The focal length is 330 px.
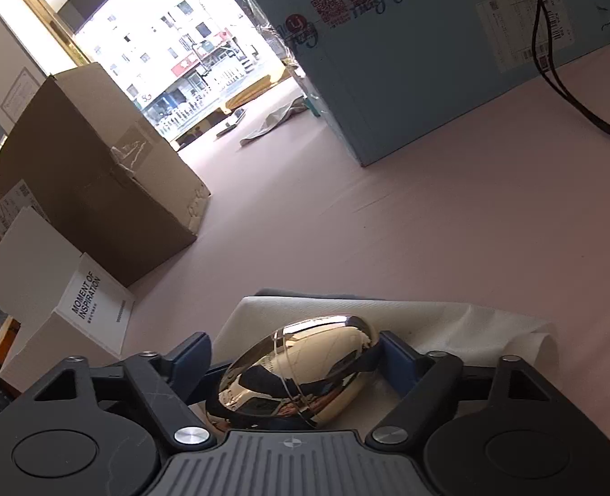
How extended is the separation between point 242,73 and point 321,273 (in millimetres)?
3344

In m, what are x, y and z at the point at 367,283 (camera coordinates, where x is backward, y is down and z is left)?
(-0.213, 0.022, -0.040)

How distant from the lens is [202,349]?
0.419ft

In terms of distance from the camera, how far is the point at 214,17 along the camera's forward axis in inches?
104.50

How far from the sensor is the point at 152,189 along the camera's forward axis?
377 mm

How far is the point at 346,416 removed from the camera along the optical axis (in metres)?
0.129

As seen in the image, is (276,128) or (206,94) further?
(206,94)

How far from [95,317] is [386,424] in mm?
369

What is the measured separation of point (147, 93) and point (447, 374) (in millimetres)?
3682

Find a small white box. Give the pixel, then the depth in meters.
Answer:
[69,297], 0.302 meters

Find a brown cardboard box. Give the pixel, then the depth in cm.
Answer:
(87,189), 34.6 cm

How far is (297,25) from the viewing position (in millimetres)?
228

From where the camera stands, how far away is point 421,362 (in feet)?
0.326

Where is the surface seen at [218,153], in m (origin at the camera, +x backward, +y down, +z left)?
(-0.694, -0.204, 0.185)

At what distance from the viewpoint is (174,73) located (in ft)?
9.510

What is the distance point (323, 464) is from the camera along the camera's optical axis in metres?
0.049

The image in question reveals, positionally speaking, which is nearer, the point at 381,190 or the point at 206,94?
the point at 381,190

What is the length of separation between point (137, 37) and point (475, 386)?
146.34 inches

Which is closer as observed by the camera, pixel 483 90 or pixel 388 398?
pixel 388 398
